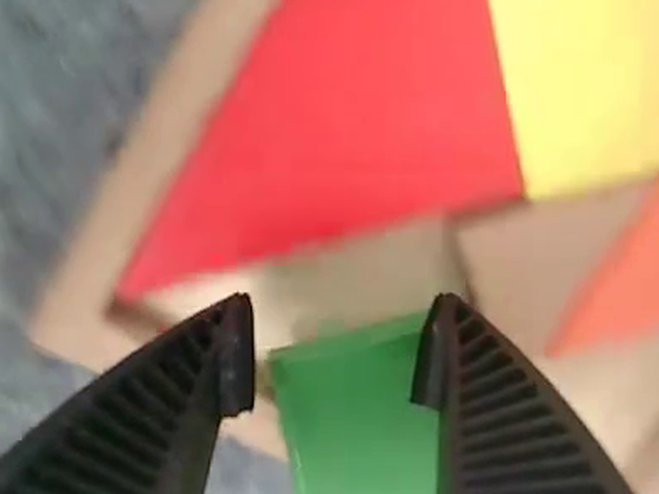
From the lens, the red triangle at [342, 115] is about 13 cm away.
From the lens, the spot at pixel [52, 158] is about 13 cm away.
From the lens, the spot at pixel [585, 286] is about 13 cm away.
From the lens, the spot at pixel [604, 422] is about 15 cm away.
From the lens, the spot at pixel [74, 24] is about 12 cm away.
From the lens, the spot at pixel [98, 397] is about 10 cm away.
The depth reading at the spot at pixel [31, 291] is 14 cm.
